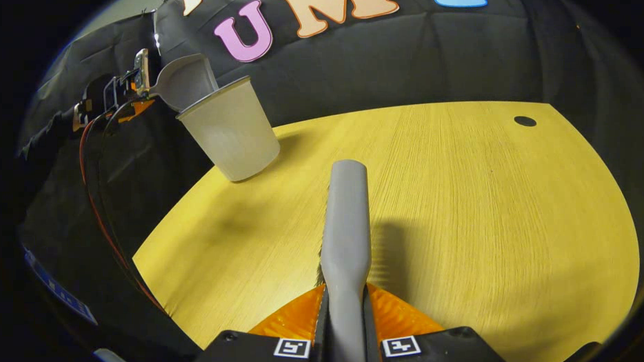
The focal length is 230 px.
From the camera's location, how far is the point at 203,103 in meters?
0.326

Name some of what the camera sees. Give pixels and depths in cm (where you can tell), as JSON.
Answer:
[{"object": "bin", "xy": [234, 131], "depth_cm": 38.3}, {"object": "dustpan", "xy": [182, 79]}, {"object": "grey broom handle", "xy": [345, 227], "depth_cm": 13.2}, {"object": "black cloth wall", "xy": [420, 55], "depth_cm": 44.0}, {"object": "yellow table", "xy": [454, 213], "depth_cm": 20.2}, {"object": "red cable", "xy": [107, 237]}]

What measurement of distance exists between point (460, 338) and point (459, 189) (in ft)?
0.701

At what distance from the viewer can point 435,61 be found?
43.2 cm

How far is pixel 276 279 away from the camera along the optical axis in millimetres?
218

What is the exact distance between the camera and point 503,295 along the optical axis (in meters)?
0.112

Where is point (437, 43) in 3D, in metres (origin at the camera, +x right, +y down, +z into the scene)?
(0.273, -0.400, 0.396)

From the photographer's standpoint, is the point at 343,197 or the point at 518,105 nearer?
the point at 343,197

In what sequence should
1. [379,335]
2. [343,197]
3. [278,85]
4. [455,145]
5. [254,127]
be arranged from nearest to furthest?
[379,335] → [343,197] → [455,145] → [254,127] → [278,85]

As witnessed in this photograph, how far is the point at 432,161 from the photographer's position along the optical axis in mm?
281

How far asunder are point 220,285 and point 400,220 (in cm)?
24.3

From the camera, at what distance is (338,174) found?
166 millimetres

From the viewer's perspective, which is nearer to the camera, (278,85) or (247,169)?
(247,169)

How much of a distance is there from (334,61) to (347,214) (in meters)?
0.571

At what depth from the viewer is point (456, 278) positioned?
5.80 inches

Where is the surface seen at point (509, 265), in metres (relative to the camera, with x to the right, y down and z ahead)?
(0.163, 0.083, 0.130)

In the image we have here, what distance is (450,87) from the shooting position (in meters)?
0.463

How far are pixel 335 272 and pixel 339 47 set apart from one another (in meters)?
0.616
